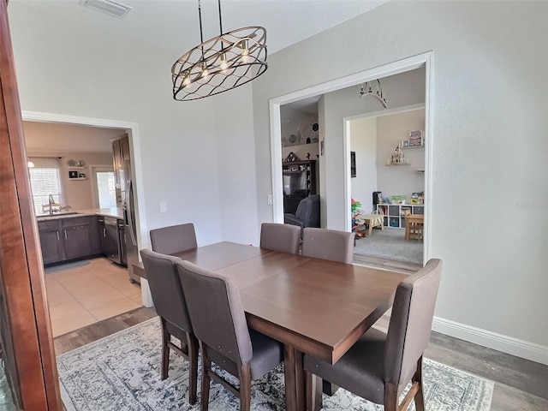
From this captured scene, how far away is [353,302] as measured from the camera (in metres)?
1.46

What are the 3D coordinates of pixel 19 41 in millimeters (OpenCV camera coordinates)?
(-2077, -1337, 2375)

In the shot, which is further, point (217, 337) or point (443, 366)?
point (443, 366)

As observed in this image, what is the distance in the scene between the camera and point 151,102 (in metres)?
3.25

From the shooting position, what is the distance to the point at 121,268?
4.72 metres

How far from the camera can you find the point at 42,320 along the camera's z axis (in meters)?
0.69

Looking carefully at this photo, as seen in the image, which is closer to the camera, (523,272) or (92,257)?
(523,272)

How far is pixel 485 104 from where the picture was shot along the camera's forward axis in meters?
2.16

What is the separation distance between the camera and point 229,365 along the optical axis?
1.54 metres

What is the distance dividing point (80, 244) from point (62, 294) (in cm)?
170

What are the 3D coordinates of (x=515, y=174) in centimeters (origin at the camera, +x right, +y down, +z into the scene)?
(173, -22, 210)

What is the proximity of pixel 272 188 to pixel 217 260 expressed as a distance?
5.32ft

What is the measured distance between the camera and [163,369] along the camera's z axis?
2057 mm

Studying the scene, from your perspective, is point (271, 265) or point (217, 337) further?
point (271, 265)

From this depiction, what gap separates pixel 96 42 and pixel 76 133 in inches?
152

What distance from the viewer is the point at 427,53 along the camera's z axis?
2363 millimetres

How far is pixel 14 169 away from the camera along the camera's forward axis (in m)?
0.64

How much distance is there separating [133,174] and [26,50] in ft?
4.32

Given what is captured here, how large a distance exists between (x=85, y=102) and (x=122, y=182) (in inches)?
64.7

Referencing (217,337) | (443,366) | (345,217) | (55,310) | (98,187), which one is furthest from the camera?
(98,187)

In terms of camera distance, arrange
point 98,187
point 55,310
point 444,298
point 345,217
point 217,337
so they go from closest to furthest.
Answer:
point 217,337 → point 444,298 → point 55,310 → point 345,217 → point 98,187

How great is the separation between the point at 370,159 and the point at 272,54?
476 centimetres

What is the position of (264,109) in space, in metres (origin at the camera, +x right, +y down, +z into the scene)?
(-0.12, -1.22, 3.68)
